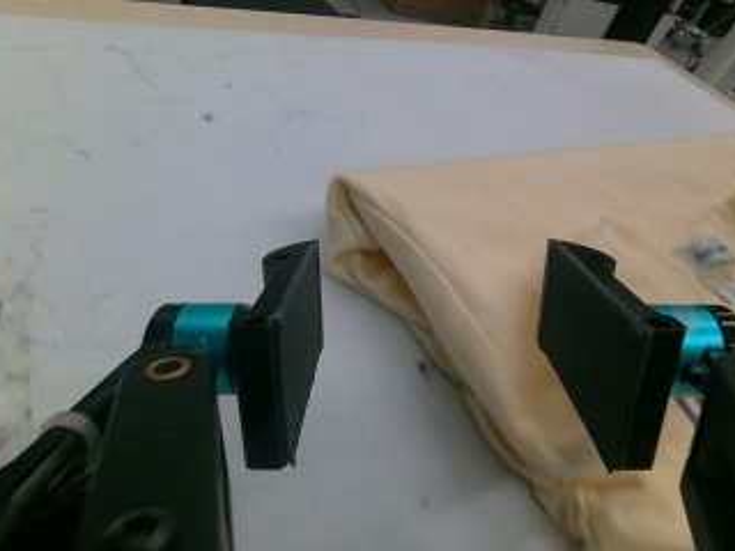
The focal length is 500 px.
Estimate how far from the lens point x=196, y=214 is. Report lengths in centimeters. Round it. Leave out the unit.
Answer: 19
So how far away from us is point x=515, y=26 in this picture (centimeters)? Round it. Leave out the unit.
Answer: 264
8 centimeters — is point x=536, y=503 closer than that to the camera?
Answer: no
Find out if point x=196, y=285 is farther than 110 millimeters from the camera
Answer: yes
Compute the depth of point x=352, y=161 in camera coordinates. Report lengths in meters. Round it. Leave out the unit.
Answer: 0.24
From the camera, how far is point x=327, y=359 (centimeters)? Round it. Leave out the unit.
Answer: 16
